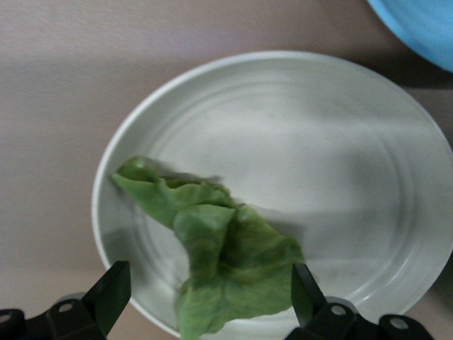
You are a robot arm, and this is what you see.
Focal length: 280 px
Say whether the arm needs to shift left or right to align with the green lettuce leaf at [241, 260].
Right
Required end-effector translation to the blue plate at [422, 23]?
Right by 9 centimeters / up by 13 centimeters / back by 4 centimeters
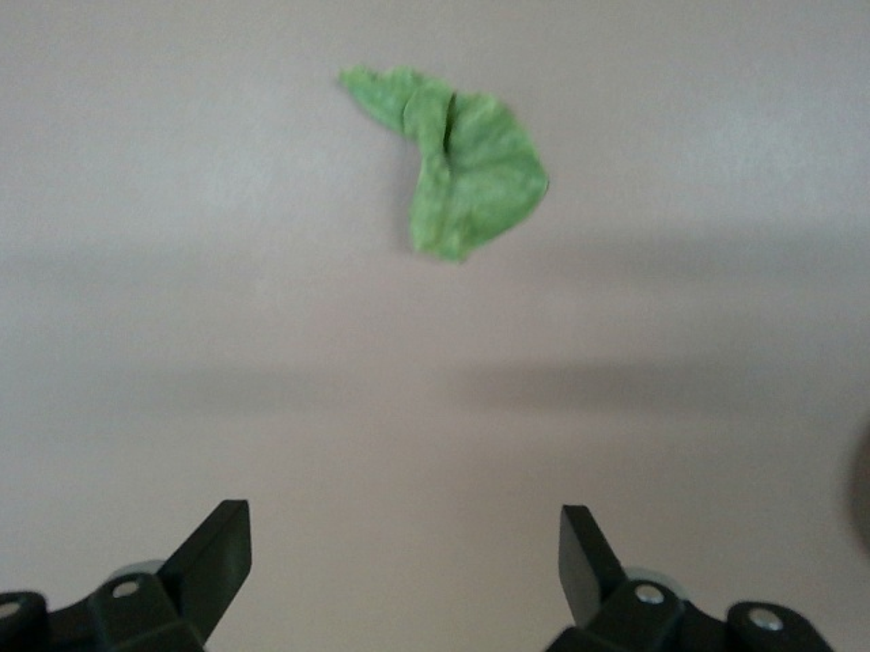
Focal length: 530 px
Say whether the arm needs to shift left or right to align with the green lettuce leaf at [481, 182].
Right
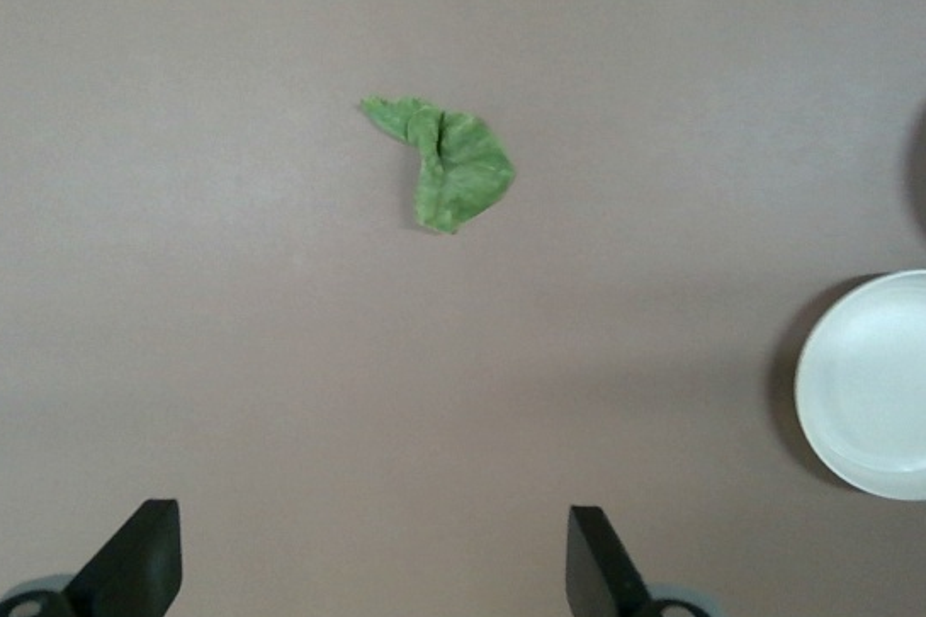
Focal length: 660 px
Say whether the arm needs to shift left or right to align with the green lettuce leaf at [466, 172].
Right
